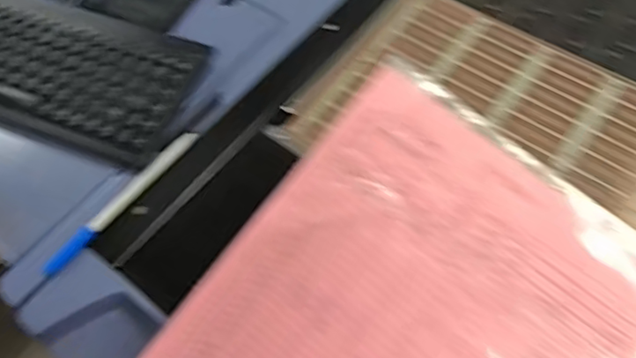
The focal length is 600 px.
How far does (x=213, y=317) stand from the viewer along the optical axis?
36.3 cm

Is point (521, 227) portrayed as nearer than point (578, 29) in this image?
Yes

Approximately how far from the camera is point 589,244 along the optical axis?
1.201 ft

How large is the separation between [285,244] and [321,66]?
0.284 metres

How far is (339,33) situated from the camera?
2.065ft

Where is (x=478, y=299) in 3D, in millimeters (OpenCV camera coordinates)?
(92, 69, 367)

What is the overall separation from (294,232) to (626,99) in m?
0.393

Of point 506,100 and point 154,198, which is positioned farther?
point 506,100

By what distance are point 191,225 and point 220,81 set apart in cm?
14.9

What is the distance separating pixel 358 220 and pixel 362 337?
68 millimetres

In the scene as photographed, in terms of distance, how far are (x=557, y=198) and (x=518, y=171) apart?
26 mm

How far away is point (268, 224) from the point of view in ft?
1.201

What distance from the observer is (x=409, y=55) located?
611mm

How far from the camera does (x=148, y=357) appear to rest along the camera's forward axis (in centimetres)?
35.7

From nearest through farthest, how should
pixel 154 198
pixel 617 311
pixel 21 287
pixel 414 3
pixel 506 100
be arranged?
pixel 617 311 < pixel 21 287 < pixel 154 198 < pixel 506 100 < pixel 414 3

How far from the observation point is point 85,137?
527 mm

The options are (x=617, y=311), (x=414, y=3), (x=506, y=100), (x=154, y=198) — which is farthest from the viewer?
(x=414, y=3)

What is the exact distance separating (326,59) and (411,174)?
26.8 cm

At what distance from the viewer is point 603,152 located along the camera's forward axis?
56.4 centimetres

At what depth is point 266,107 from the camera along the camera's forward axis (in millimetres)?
576

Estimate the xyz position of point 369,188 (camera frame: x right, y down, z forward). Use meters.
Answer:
(0.030, 0.005, 0.372)

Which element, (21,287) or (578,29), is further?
(578,29)

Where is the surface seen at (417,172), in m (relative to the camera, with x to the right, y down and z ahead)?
(0.060, -0.005, 0.376)
